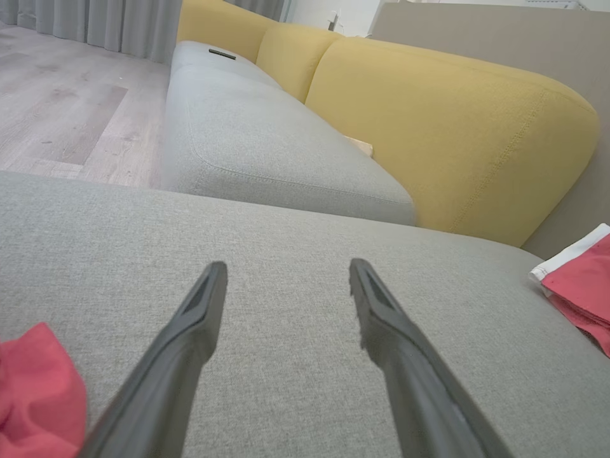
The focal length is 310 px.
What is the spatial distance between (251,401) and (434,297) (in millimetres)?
218

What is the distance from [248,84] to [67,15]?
2.807 metres

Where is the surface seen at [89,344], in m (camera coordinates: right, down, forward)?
(-0.116, 0.062, 0.155)

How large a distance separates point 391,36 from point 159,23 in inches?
98.16

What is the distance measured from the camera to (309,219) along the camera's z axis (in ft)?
1.318

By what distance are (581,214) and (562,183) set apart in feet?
0.346

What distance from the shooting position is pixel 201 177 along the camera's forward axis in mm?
544

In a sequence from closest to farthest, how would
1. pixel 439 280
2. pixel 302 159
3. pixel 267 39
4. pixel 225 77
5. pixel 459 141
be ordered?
1. pixel 439 280
2. pixel 302 159
3. pixel 459 141
4. pixel 225 77
5. pixel 267 39

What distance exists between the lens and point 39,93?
141.7 centimetres

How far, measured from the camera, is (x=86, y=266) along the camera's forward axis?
0.200 metres

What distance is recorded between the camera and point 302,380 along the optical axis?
0.182 meters

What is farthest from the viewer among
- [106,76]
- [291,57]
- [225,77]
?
[106,76]

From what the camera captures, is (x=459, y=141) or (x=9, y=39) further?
(x=9, y=39)

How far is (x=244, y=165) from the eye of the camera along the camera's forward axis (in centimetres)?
57.0

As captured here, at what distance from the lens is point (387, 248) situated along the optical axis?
0.381 meters

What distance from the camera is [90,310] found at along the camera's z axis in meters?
0.172

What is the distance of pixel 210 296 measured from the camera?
0.275 ft

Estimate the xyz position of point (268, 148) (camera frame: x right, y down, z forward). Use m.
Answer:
(-0.074, -0.163, 0.636)

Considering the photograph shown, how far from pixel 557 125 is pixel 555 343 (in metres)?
0.544

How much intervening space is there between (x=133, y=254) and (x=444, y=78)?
88.8 centimetres

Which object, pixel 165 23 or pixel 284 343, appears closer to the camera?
pixel 284 343

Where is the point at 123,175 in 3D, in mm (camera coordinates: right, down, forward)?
(-624, -184, 1037)
